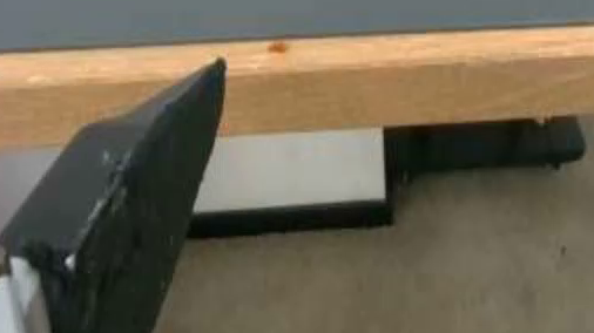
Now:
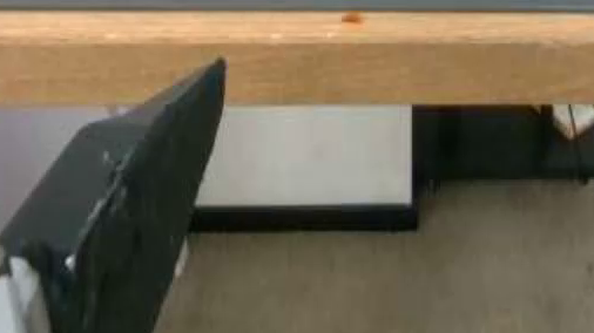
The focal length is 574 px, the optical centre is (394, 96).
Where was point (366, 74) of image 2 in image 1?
[297, 102]
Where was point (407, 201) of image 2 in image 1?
[382, 196]
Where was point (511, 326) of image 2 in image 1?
[487, 314]
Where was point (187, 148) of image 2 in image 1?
on the gripper
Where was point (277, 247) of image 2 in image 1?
[252, 251]
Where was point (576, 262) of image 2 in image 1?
[550, 246]
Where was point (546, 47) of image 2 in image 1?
[475, 65]
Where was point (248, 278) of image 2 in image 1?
[223, 283]
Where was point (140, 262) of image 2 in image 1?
on the gripper
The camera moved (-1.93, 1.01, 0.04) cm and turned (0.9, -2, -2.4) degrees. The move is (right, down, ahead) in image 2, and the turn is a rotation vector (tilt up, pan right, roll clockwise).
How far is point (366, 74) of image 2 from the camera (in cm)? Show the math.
In image 1: (297, 102)
Lens distortion: small
With the camera's turn undone = (297, 102) rotated by (-0.9, 2, 2.4) degrees = (317, 107)
Disparity in x = 317 − 366 = -49 px
Pixels from centre = 317 − 394 = -77 px
Depth = (focal length × move right − pixels from centre × move ahead) / disparity = (574 × (-1.93) − (-77) × 0.04) / (-49) = (-1107.82 − (-3.08)) / (-49) = -1104.74 / (-49) = 22.5 cm
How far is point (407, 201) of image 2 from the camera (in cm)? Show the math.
In image 1: (382, 196)
Lens distortion: small, but non-square pixels can throw off triangulation
Depth ≈ 116.7 cm
